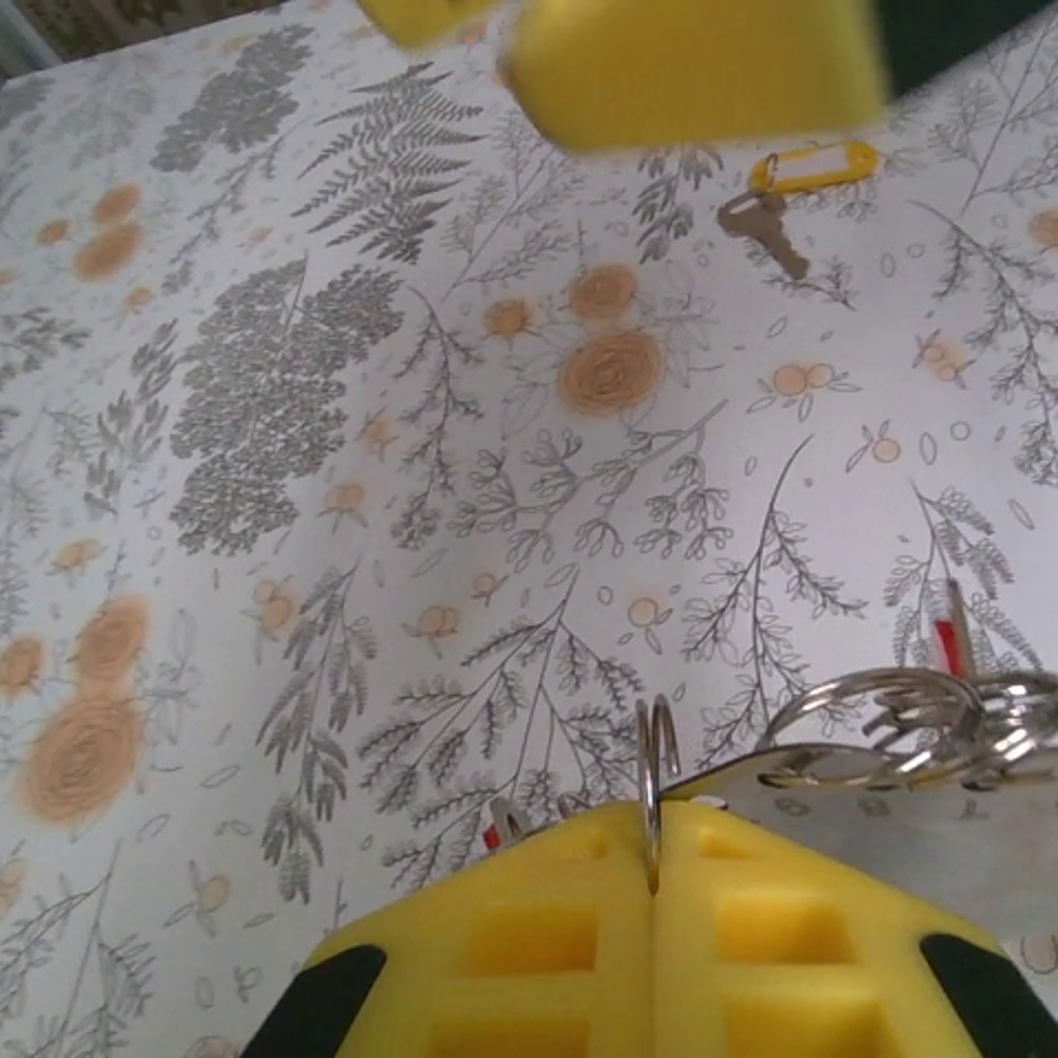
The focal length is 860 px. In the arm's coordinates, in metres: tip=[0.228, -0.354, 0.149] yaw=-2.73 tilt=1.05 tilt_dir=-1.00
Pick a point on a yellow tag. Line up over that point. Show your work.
Yellow tag: pixel (810, 168)
Going straight down, the gripper lands at: (802, 973)
Error right in the image ≈ 0.035 m
Error up in the image ≈ 0.280 m
Image right, in the arm's axes = (cos(yaw), sin(yaw)) = (cos(-2.73), sin(-2.73)) = (-0.916, -0.400)
Image up, in the arm's axes = (-sin(yaw), cos(yaw)) = (0.400, -0.916)
Move = error right * image right + error up * image up = 0.035 * (-0.916, -0.400) + 0.280 * (0.400, -0.916) = (0.080, -0.270) m
New position = tip + move = (0.228, -0.354) + (0.080, -0.270) = (0.308, -0.624) m
Distance to move = sqrt(0.080^2 + (-0.270)^2) = 0.282 m
Lined up before moving (within 0.02 m)? 0.282 >= 0.02, so no
